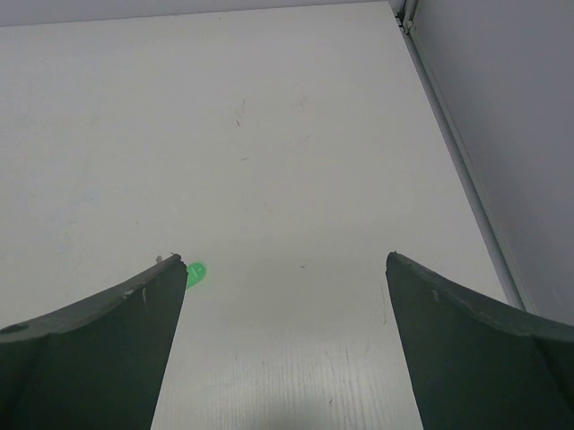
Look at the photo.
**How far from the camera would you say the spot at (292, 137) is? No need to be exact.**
0.49 meters

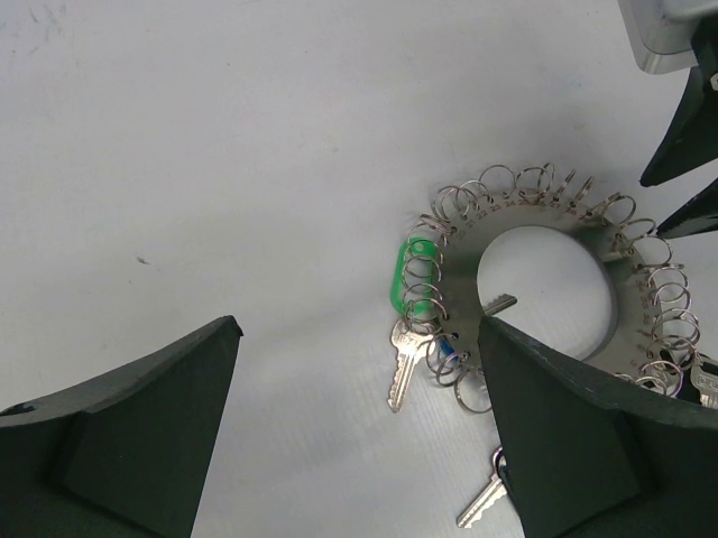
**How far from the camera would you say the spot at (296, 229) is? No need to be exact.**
0.26 meters

